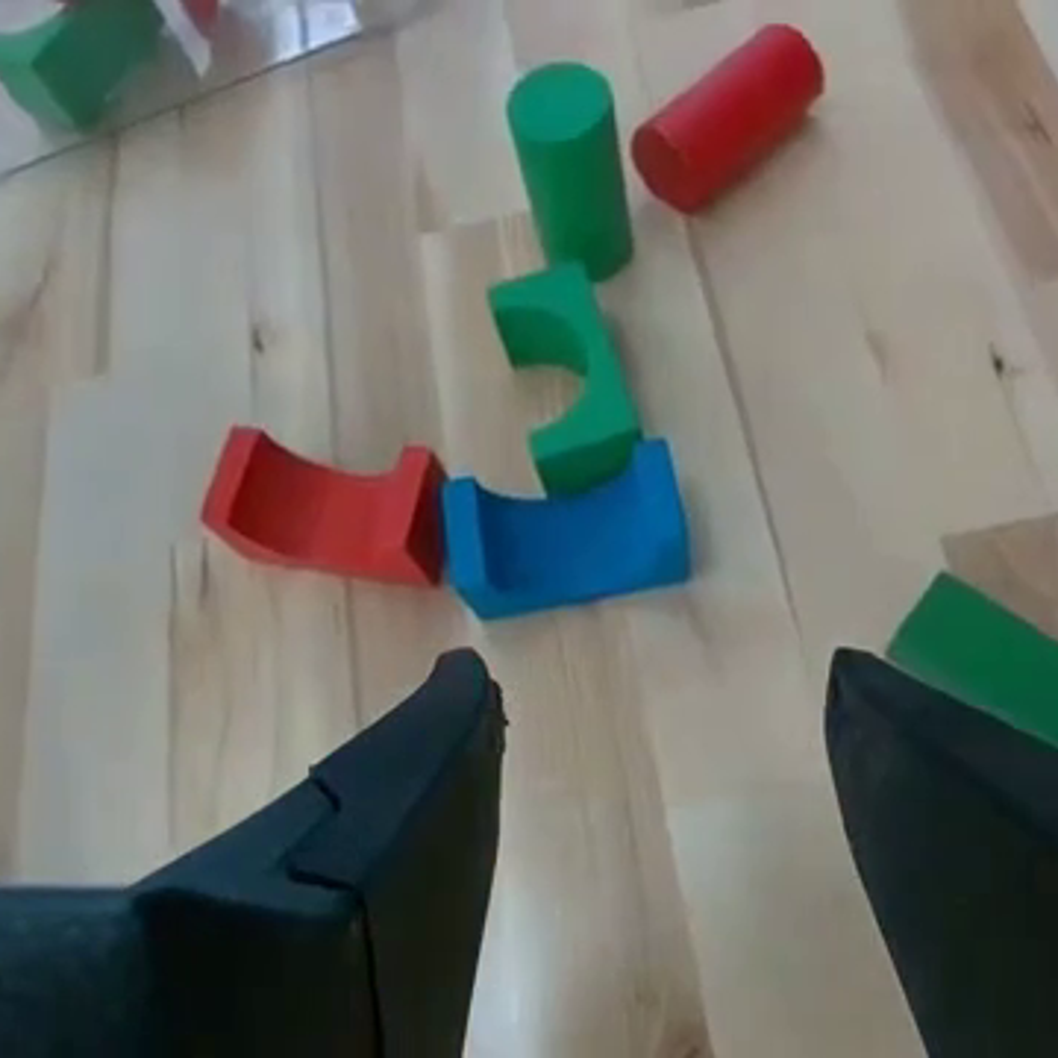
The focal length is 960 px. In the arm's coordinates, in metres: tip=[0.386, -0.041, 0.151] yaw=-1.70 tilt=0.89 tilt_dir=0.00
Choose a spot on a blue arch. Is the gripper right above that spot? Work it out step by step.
Blue arch: pixel (565, 530)
Spot straight below the gripper: (717, 906)
Gap right in the picture ≈ -0.033 m
Gap up in the picture ≈ 0.094 m
Picture right, in the arm's axes = (cos(yaw), sin(yaw)) = (cos(-1.70), sin(-1.70)) = (-0.129, -0.992)
Picture up, in the arm's axes = (-sin(yaw), cos(yaw)) = (0.992, -0.129)
Move = gap right × picture right + gap up × picture up = -0.033 × (-0.129, -0.992) + 0.094 × (0.992, -0.129) = (0.098, 0.021) m
Goal = tip + move = (0.386, -0.041) + (0.098, 0.021) = (0.484, -0.020) m
Length of the move = √(0.098² + 0.021²) = 0.100 m
Lined up (within 0.02 m)? 0.100 ≥ 0.02, so no
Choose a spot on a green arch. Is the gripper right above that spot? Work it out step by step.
Green arch: pixel (603, 377)
Spot straight below the gripper: (717, 906)
Gap right in the picture ≈ -0.019 m
Gap up in the picture ≈ 0.130 m
Picture right, in the arm's axes = (cos(yaw), sin(yaw)) = (cos(-1.70), sin(-1.70)) = (-0.129, -0.992)
Picture up, in the arm's axes = (-sin(yaw), cos(yaw)) = (0.992, -0.129)
Move = gap right × picture right + gap up × picture up = -0.019 × (-0.129, -0.992) + 0.130 × (0.992, -0.129) = (0.131, 0.002) m
Goal = tip + move = (0.386, -0.041) + (0.131, 0.002) = (0.517, -0.039) m
Length of the move = √(0.131² + 0.002²) = 0.131 m
Lined up (within 0.02 m)? 0.131 ≥ 0.02, so no
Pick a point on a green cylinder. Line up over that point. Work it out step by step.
Green cylinder: pixel (568, 163)
Spot straight below the gripper: (717, 906)
Gap right in the picture ≈ -0.024 m
Gap up in the picture ≈ 0.181 m
Picture right, in the arm's axes = (cos(yaw), sin(yaw)) = (cos(-1.70), sin(-1.70)) = (-0.129, -0.992)
Picture up, in the arm's axes = (-sin(yaw), cos(yaw)) = (0.992, -0.129)
Move = gap right × picture right + gap up × picture up = -0.024 × (-0.129, -0.992) + 0.181 × (0.992, -0.129) = (0.183, 0.000) m
Goal = tip + move = (0.386, -0.041) + (0.183, 0.000) = (0.569, -0.041) m
Length of the move = √(0.183² + 0.000²) = 0.183 m
Lined up already (within 0.02 m)? 0.183 ≥ 0.02, so no
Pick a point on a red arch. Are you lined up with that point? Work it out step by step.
Red arch: pixel (324, 506)
Spot straight below the gripper: (717, 906)
Gap right in the picture ≈ -0.104 m
Gap up in the picture ≈ 0.109 m
Picture right, in the arm's axes = (cos(yaw), sin(yaw)) = (cos(-1.70), sin(-1.70)) = (-0.129, -0.992)
Picture up, in the arm's axes = (-sin(yaw), cos(yaw)) = (0.992, -0.129)
Move = gap right × picture right + gap up × picture up = -0.104 × (-0.129, -0.992) + 0.109 × (0.992, -0.129) = (0.122, 0.089) m
Goal = tip + move = (0.386, -0.041) + (0.122, 0.089) = (0.508, 0.048) m
Length of the move = √(0.122² + 0.089²) = 0.151 m
Lined up (within 0.02 m)? 0.151 ≥ 0.02, so no
